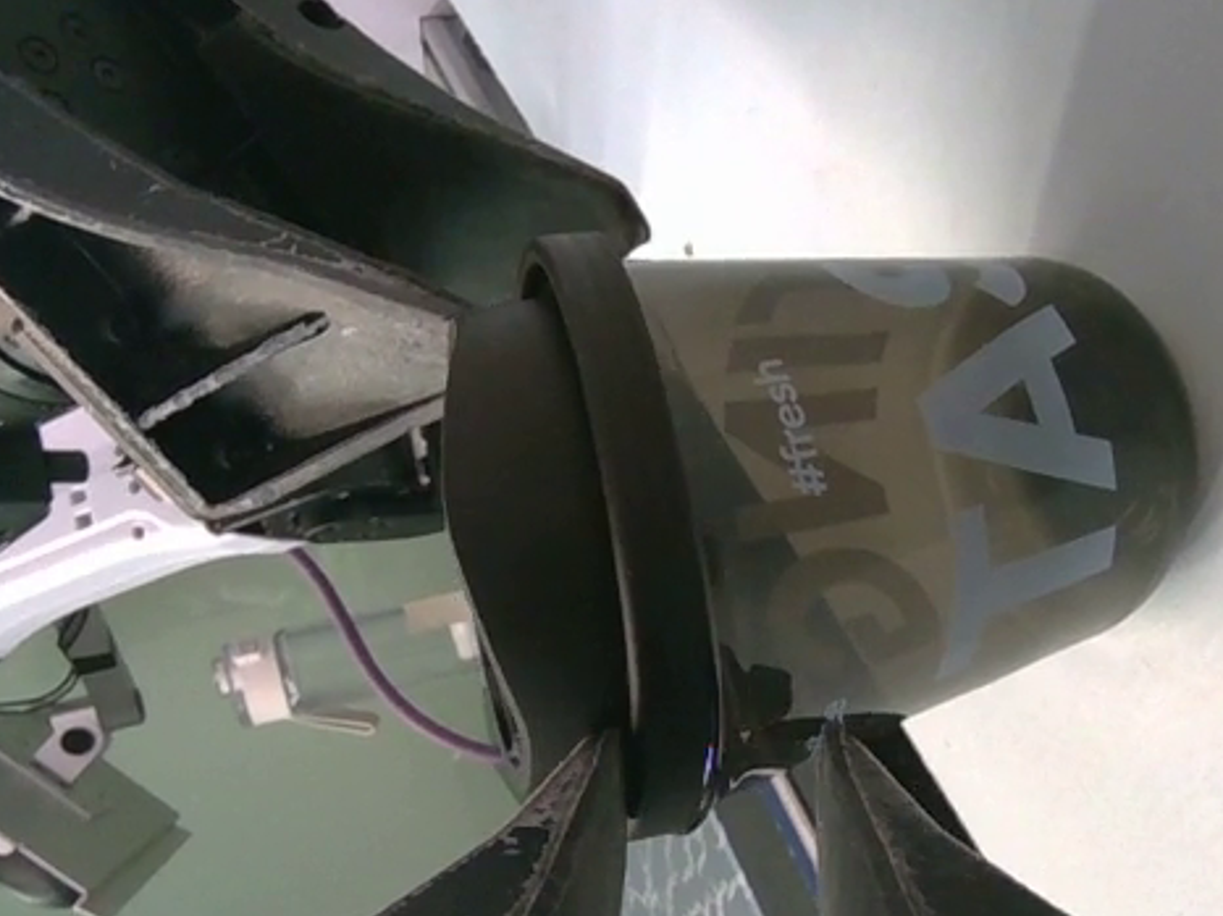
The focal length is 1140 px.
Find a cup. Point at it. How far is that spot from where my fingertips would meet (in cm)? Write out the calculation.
Where the fingertips would meet: at (721, 751), depth ≈ 14.9 cm
Cup: at (898, 494), depth ≈ 15.1 cm
Forward = object depth − fingertip depth = 15.1 − 14.9 = 0.2 cm
Right of the fingertips ≈ 2.4 cm
Down from the fingertips ≈ -3.4 cm
Straight-line distance = √(forward² + right² + down²) = √(0.2² + 2.4² + (-3.4)²) = 4.2 cm
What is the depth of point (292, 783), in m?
1.48
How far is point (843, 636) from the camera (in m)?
0.15
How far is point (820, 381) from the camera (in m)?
0.15
